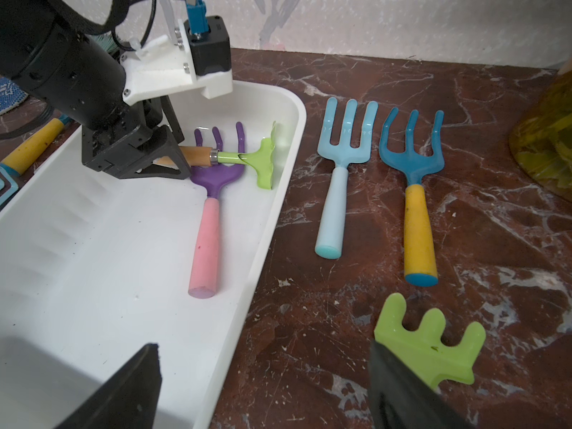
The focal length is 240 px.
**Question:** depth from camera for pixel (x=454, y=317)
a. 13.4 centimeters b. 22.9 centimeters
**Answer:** b.

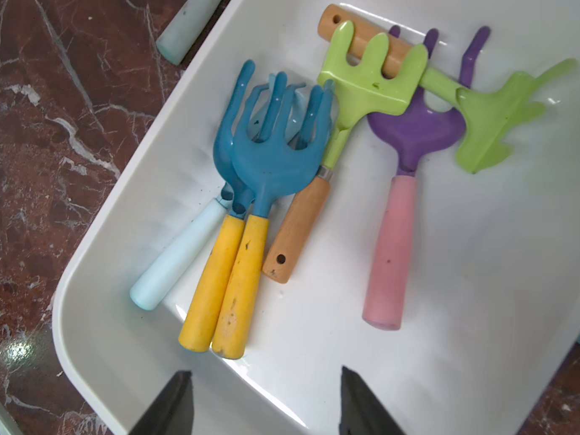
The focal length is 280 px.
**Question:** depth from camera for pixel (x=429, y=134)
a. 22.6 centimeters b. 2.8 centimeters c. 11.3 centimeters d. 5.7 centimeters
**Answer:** a.

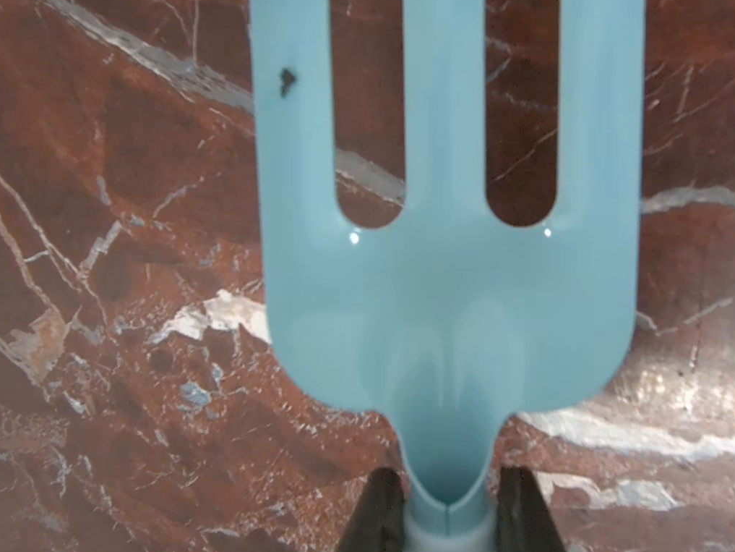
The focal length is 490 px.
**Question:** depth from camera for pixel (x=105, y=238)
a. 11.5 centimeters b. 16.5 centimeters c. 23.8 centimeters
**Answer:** b.

